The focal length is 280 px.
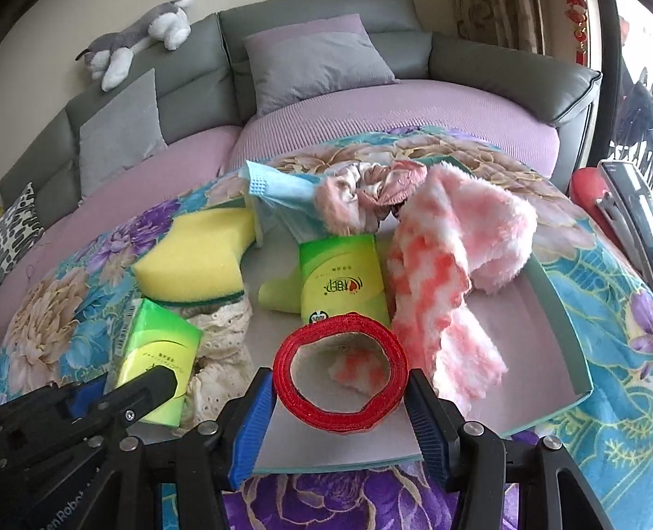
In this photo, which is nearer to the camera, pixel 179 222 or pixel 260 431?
pixel 260 431

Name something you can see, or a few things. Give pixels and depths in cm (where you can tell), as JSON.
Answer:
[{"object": "plush toy", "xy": [138, 38]}, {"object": "red tape roll", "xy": [339, 375], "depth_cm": 14.7}, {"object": "pink fluffy cloth", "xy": [447, 269], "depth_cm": 11.9}, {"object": "cream lace cloth", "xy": [220, 342]}, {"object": "pink scrunchie", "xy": [369, 195], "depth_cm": 18.3}, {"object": "grey-and-purple sofa", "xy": [332, 100], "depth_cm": 61.8}]

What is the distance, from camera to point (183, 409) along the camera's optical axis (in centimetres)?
13.2

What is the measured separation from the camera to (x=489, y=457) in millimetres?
53

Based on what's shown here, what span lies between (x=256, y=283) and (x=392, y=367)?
0.451ft

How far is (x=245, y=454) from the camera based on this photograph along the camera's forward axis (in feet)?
0.23

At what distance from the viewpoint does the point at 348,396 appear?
0.464 feet

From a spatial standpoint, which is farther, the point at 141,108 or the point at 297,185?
the point at 141,108

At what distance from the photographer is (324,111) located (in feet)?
1.84

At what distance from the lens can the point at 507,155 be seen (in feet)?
0.96

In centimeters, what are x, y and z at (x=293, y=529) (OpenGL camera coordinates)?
(-1.9, -13.1, -9.4)

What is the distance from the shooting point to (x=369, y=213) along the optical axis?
179 mm

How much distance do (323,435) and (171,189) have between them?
0.52 metres

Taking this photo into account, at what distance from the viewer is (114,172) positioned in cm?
70.6

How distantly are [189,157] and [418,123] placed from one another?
513mm

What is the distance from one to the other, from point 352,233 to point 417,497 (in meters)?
0.15

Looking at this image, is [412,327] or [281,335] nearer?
[412,327]

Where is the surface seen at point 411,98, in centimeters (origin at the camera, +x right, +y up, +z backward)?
(18.5, 38.6, -54.2)
